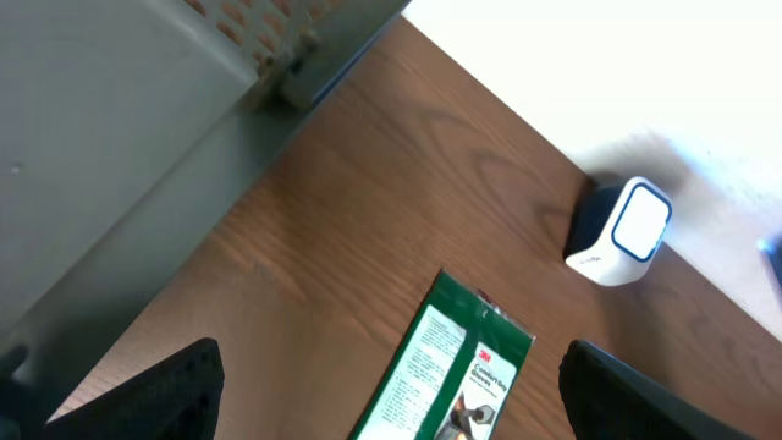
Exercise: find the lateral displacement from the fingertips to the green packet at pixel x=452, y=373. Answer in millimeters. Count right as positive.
60
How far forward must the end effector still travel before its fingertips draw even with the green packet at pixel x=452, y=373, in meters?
0.225
